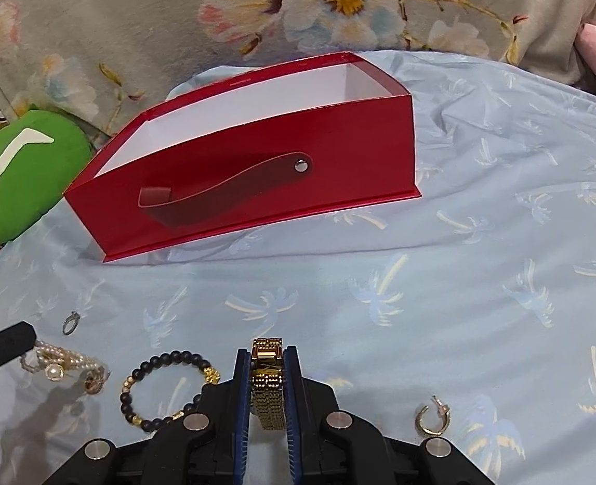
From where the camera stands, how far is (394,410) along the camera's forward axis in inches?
5.61

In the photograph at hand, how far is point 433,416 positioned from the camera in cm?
13.5

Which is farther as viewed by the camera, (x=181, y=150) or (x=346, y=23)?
(x=346, y=23)

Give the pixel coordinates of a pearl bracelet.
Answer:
[69, 360]

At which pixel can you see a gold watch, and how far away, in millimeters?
[267,383], 108 millimeters

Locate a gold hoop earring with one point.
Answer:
(433,417)

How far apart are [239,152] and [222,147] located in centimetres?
1.4

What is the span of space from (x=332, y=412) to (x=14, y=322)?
399 millimetres

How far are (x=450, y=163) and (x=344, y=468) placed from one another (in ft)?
1.011

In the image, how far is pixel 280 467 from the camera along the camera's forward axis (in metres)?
0.130

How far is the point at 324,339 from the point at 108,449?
5.71 inches

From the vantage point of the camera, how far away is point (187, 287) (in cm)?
24.2

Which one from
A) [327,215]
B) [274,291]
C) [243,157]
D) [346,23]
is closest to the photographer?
[274,291]

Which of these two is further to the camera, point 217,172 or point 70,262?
point 70,262

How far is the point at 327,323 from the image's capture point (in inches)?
7.57

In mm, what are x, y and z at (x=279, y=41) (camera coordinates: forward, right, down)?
(519, -25, -377)

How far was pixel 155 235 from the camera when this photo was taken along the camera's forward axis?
29.1 cm

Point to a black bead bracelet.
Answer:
(162, 391)

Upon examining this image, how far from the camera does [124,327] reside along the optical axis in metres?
0.224

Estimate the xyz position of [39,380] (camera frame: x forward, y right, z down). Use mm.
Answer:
(196, -227, 115)

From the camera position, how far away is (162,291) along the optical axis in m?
0.245
